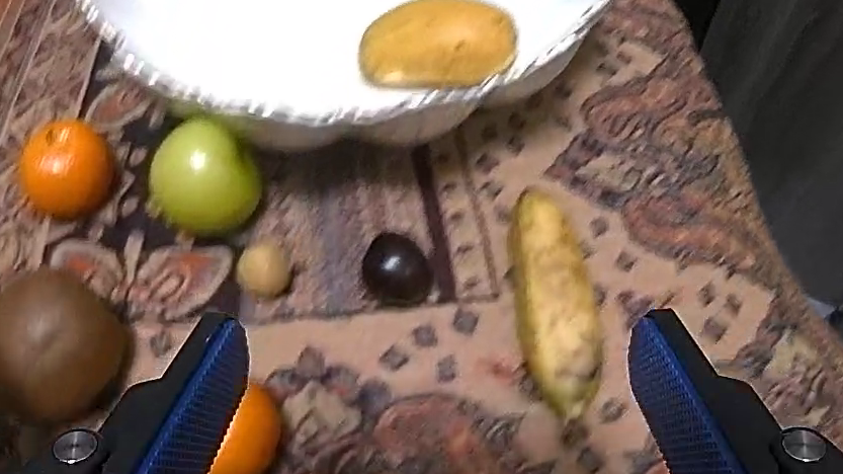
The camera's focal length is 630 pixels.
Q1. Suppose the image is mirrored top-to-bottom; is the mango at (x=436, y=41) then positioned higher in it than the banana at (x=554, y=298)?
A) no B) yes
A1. A)

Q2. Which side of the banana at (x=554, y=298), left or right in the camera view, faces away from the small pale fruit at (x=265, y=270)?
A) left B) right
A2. B)

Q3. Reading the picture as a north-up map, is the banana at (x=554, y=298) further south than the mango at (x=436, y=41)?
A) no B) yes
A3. B)

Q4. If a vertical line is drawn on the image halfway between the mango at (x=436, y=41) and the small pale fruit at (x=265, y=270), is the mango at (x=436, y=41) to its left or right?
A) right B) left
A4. A)

